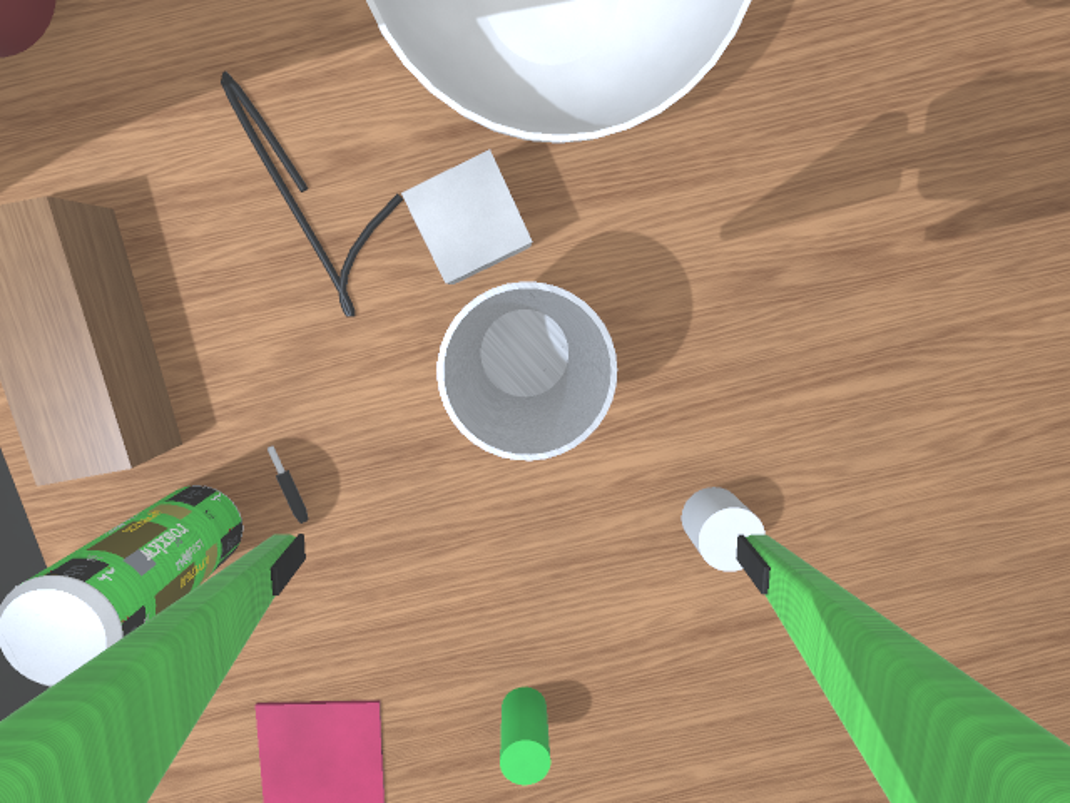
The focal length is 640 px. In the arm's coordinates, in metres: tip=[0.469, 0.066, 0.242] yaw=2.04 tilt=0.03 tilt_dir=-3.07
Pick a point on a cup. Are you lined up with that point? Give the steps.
Cup: at (527, 370)
Going straight down, the gripper lands at: (517, 376)
Offset right in the picture ≈ 0.007 m
Offset up in the picture ≈ 0.004 m
Picture right, in the arm's axes = (cos(yaw), sin(yaw)) = (cos(2.04), sin(2.04)) = (-0.452, 0.892)
Picture up, in the arm's axes = (-sin(yaw), cos(yaw)) = (-0.892, -0.452)
Move = offset right * picture right + offset up * picture up = 0.007 * (-0.452, 0.892) + 0.004 * (-0.892, -0.452) = (-0.007, 0.004) m
Target = tip + move = (0.469, 0.066) + (-0.007, 0.004) = (0.462, 0.070) m
Distance to move = sqrt((-0.007)^2 + 0.004^2) = 0.008 m
Lined up (within 0.02 m)? 0.008 < 0.02, so yes
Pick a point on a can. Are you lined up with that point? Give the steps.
Can: at (117, 583)
Going straight down, the gripper lands at: (517, 376)
Offset right in the picture ≈ -0.179 m
Offset up in the picture ≈ -0.076 m
Picture right, in the arm's axes = (cos(yaw), sin(yaw)) = (cos(2.04), sin(2.04)) = (-0.452, 0.892)
Picture up, in the arm's axes = (-sin(yaw), cos(yaw)) = (-0.892, -0.452)
Move = offset right * picture right + offset up * picture up = -0.179 * (-0.452, 0.892) + (-0.076) * (-0.892, -0.452) = (0.149, -0.125) m
Target = tip + move = (0.469, 0.066) + (0.149, -0.125) = (0.618, -0.059) m
Distance to move = sqrt(0.149^2 + (-0.125)^2) = 0.194 m
Lined up (within 0.02 m)? 0.194 >= 0.02, so no
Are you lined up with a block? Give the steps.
Block: at (467, 218)
Going straight down, the gripper lands at: (517, 376)
Offset right in the picture ≈ -0.025 m
Offset up in the picture ≈ 0.089 m
Picture right, in the arm's axes = (cos(yaw), sin(yaw)) = (cos(2.04), sin(2.04)) = (-0.452, 0.892)
Picture up, in the arm's axes = (-sin(yaw), cos(yaw)) = (-0.892, -0.452)
Move = offset right * picture right + offset up * picture up = -0.025 * (-0.452, 0.892) + 0.089 * (-0.892, -0.452) = (-0.068, -0.063) m
Target = tip + move = (0.469, 0.066) + (-0.068, -0.063) = (0.401, 0.003) m
Distance to move = sqrt((-0.068)^2 + (-0.063)^2) = 0.093 m
Lined up (within 0.02 m)? 0.093 >= 0.02, so no
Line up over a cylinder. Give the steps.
Cylinder: at (718, 526)
Going straight down, the gripper lands at: (517, 376)
Offset right in the picture ≈ 0.118 m
Offset up in the picture ≈ -0.083 m
Picture right, in the arm's axes = (cos(yaw), sin(yaw)) = (cos(2.04), sin(2.04)) = (-0.452, 0.892)
Picture up, in the arm's axes = (-sin(yaw), cos(yaw)) = (-0.892, -0.452)
Move = offset right * picture right + offset up * picture up = 0.118 * (-0.452, 0.892) + (-0.083) * (-0.892, -0.452) = (0.021, 0.143) m
Target = tip + move = (0.469, 0.066) + (0.021, 0.143) = (0.490, 0.209) m
Distance to move = sqrt(0.021^2 + 0.143^2) = 0.145 m
Already lined up (within 0.02 m)? 0.145 >= 0.02, so no
